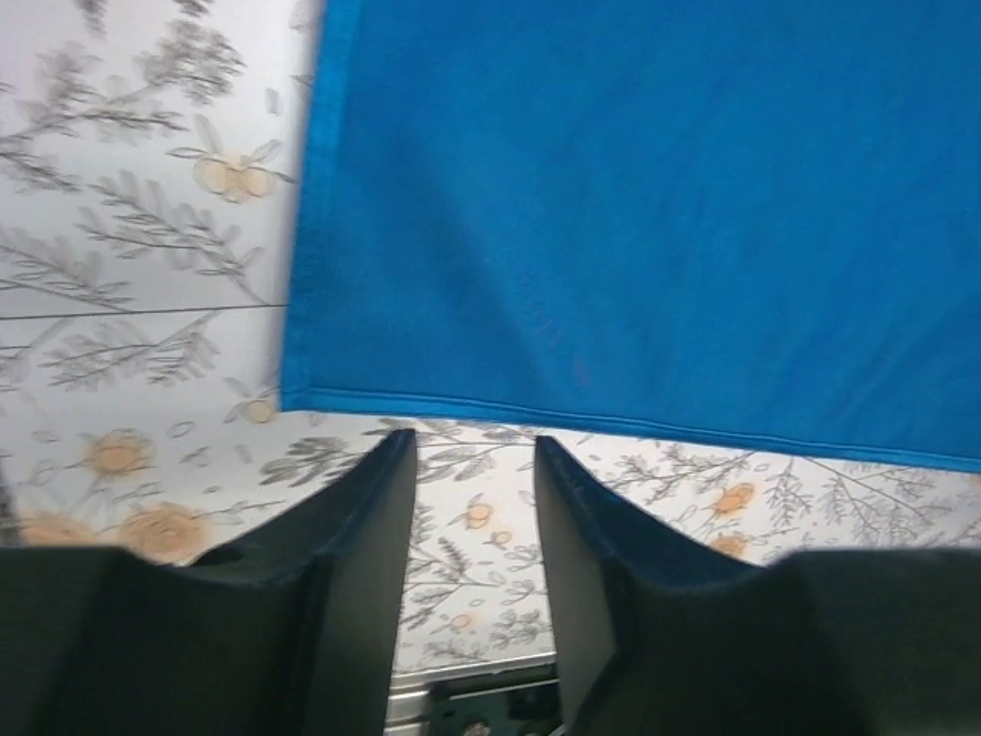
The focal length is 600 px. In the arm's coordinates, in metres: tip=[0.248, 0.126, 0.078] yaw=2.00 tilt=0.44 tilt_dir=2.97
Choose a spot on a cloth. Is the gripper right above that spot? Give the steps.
Cloth: pixel (652, 218)
Where the gripper would land: (428, 340)
Error right in the image: about 0.077 m
Error up in the image: about 0.035 m
Image right, in the arm's axes = (cos(yaw), sin(yaw)) = (cos(2.00), sin(2.00)) = (-0.416, 0.909)
Image up, in the arm's axes = (-sin(yaw), cos(yaw)) = (-0.909, -0.416)
Move = error right * image right + error up * image up = 0.077 * (-0.416, 0.909) + 0.035 * (-0.909, -0.416) = (-0.064, 0.055) m
Goal = tip + move = (0.248, 0.126) + (-0.064, 0.055) = (0.184, 0.181) m
Length of the move = sqrt((-0.064)^2 + 0.055^2) = 0.084 m
Lined up (within 0.02 m)? 0.084 >= 0.02, so no
